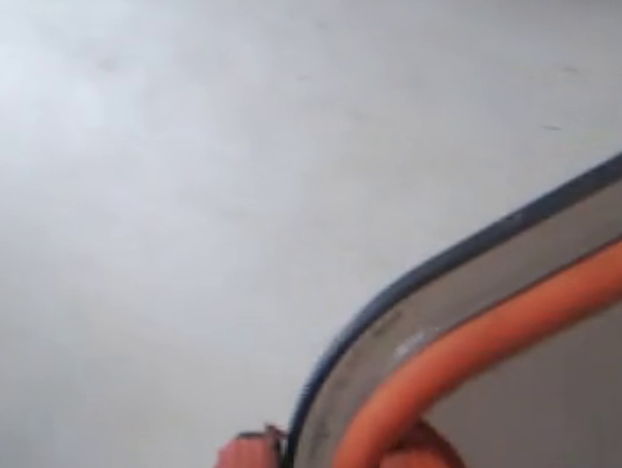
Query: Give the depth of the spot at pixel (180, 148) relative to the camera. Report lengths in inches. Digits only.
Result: 13.2
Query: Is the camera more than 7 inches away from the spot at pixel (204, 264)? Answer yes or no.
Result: Yes
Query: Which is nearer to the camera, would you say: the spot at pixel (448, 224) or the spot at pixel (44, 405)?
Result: spot at pixel (448, 224)
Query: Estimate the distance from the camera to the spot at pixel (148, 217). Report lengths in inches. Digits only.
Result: 13.3
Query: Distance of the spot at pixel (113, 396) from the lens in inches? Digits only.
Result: 13.3
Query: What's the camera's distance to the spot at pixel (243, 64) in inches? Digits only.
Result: 12.9
